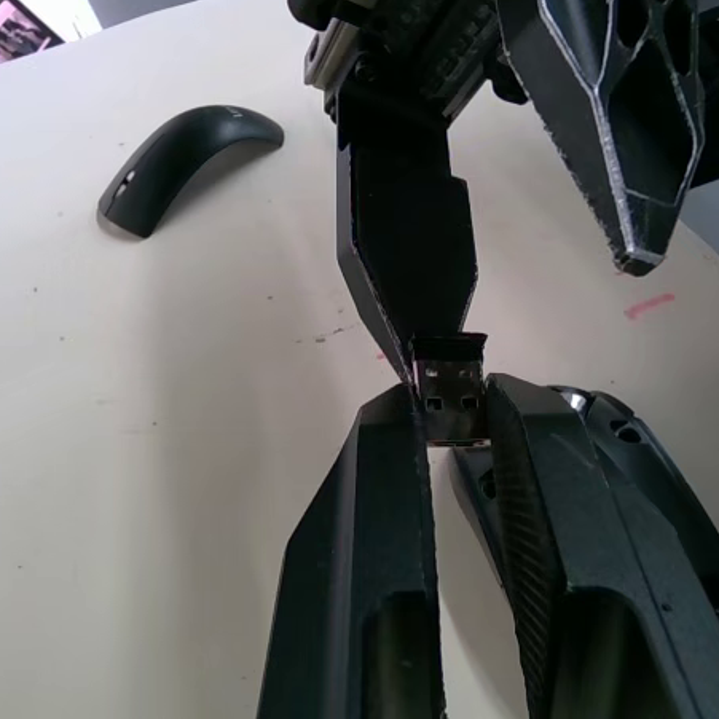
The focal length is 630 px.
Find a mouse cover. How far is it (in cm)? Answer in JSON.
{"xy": [188, 166], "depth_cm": 35.0}
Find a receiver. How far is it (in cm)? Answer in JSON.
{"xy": [450, 389], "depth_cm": 10.3}
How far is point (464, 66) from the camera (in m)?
0.129
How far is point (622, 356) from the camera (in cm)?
22.5
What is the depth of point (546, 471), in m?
0.071
